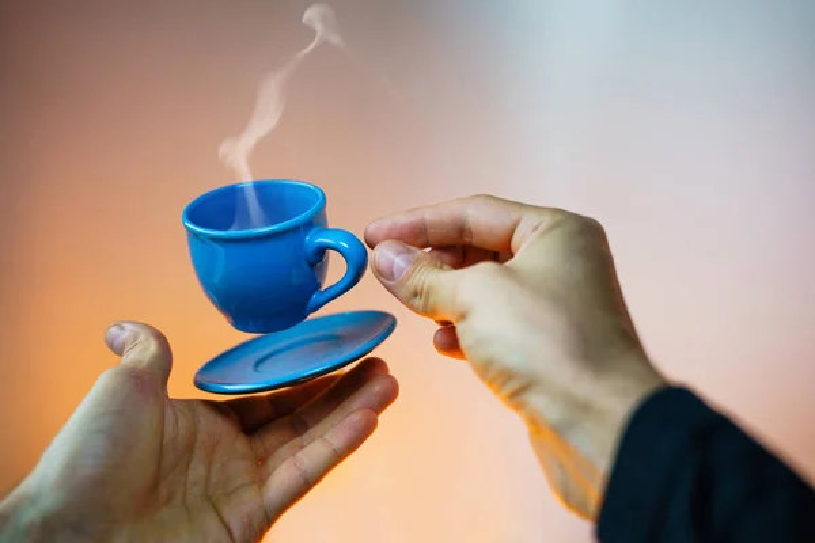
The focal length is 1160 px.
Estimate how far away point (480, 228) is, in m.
0.554
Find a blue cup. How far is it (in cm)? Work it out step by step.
Location: (269, 254)
Edge pixels: (188, 236), (361, 274)
Apparent span = sqrt((361 - 188)^2 + (274 - 236)^2) = 177 px
Actual span: about 7.9 cm
Depth = focal length * actual span / apparent span = 1160 * 7.9 / 177 = 51.8 cm
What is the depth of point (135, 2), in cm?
59.6
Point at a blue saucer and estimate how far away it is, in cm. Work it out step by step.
Location: (296, 352)
Edge pixels: (196, 384), (394, 322)
Apparent span = sqrt((394 - 196)^2 + (384 - 322)^2) = 207 px
Actual span: about 9.8 cm
Depth = focal length * actual span / apparent span = 1160 * 9.8 / 207 = 54.9 cm
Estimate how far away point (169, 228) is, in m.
0.649
